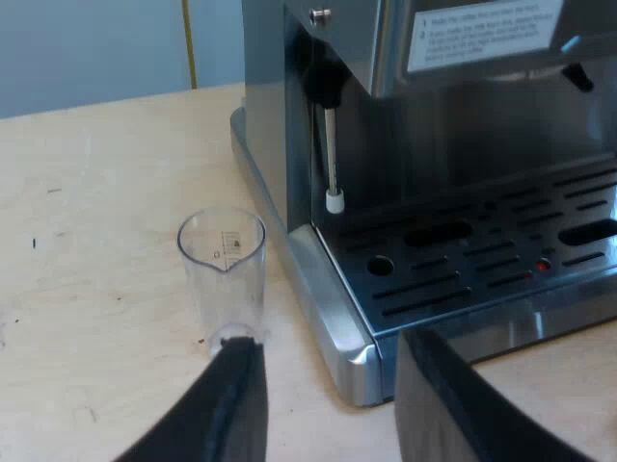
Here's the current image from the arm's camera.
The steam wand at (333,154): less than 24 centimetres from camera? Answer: No
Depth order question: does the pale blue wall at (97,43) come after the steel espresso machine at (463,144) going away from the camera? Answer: Yes
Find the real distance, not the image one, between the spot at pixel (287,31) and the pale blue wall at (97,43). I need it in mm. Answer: About 903 millimetres
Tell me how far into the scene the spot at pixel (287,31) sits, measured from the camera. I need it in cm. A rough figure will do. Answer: About 34 centimetres
